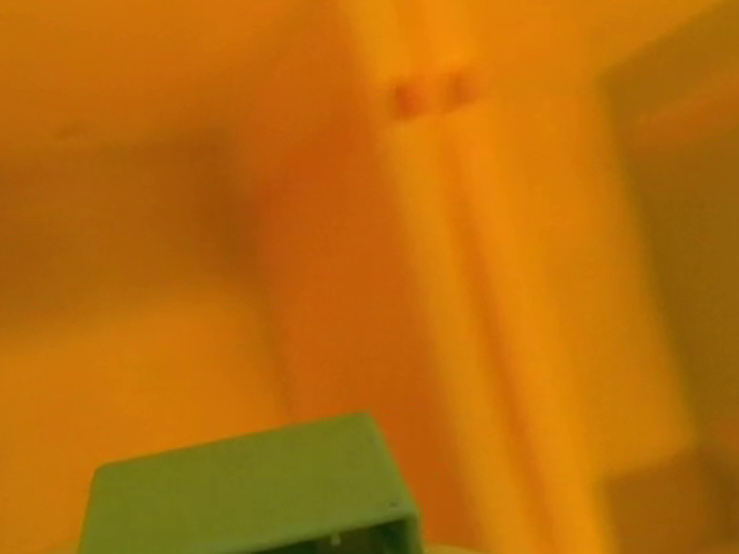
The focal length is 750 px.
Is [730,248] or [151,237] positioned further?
[730,248]

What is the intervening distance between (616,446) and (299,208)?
12.6 centimetres

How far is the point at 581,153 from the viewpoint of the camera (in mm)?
231

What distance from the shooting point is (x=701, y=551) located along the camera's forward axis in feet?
0.734

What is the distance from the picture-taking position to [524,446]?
11.7cm

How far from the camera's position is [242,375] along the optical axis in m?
0.174

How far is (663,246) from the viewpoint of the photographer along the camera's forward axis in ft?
0.745

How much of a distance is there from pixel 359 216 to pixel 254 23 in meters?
0.037

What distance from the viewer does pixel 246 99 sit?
0.156 metres

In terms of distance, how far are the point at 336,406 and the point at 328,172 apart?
0.157ft

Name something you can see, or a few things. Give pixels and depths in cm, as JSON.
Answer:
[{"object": "lime brick", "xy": [244, 509], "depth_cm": 7.0}]

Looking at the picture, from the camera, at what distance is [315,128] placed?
133 millimetres

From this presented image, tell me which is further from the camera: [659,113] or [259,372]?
[659,113]

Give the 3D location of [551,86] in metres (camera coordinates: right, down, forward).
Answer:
(0.051, -0.054, 0.221)

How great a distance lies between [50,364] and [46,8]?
0.082 metres

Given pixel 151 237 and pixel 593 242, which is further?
pixel 593 242

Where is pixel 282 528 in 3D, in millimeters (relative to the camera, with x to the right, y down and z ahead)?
(-8, 23, 67)

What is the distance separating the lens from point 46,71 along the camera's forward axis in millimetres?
122
